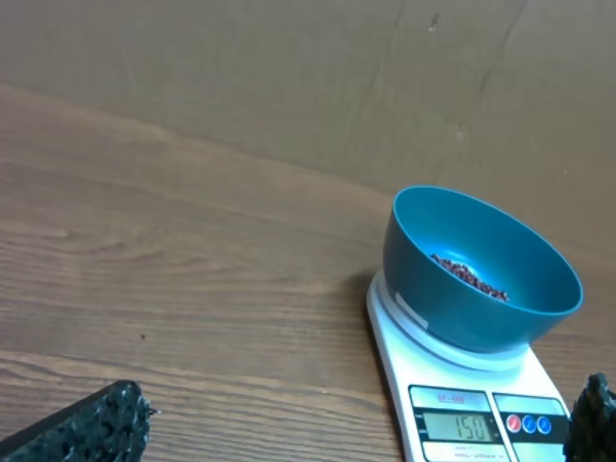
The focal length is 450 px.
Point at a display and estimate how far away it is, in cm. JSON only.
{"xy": [449, 426], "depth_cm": 30.2}
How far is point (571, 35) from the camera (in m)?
0.580
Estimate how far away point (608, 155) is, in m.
0.692
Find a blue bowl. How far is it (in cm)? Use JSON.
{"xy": [445, 225], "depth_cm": 43.6}
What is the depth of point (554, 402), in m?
0.361
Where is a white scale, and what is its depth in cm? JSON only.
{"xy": [483, 414], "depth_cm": 32.2}
